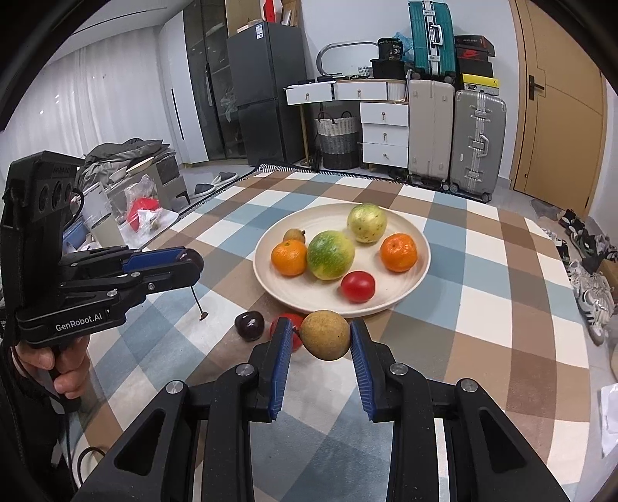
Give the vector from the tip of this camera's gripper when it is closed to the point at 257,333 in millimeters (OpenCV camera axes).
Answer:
(-62, 28, 88)

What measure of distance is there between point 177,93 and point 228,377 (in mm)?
3931

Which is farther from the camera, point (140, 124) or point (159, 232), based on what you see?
point (140, 124)

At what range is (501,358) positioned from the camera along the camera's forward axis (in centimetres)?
17.2

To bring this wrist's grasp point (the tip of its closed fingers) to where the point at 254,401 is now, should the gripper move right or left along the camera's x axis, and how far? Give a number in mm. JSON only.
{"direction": "left", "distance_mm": 23}

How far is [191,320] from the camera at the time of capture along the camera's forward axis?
0.25m

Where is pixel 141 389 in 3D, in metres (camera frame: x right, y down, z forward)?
(-0.198, 0.136, 0.179)

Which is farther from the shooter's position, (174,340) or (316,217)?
(316,217)

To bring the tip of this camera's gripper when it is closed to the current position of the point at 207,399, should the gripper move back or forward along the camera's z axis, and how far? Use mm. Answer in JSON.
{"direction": "back", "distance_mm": 63}

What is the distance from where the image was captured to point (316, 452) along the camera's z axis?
0.14m

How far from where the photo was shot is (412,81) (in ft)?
3.88

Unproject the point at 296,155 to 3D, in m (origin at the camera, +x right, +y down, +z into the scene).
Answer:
(-0.236, -1.132, 2.204)

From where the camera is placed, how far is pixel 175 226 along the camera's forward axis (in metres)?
0.46

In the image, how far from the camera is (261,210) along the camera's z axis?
45.1 cm

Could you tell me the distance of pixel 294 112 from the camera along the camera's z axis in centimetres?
191.6

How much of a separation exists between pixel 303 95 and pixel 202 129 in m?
1.79

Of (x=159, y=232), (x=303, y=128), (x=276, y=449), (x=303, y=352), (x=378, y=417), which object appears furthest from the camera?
(x=303, y=128)

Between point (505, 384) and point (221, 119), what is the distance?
3.21 meters

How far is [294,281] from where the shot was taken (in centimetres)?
28.2

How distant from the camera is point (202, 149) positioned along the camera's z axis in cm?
278.7

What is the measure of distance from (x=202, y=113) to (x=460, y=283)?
11.095 feet

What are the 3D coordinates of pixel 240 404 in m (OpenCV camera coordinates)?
(-0.025, 0.043, 0.061)

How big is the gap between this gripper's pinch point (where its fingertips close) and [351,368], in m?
0.09

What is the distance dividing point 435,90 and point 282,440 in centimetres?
186.5

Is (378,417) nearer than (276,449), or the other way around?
(378,417)

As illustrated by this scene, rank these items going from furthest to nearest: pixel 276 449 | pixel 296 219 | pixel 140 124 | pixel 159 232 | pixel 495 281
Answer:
pixel 140 124
pixel 159 232
pixel 296 219
pixel 495 281
pixel 276 449

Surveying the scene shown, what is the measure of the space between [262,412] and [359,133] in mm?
2183
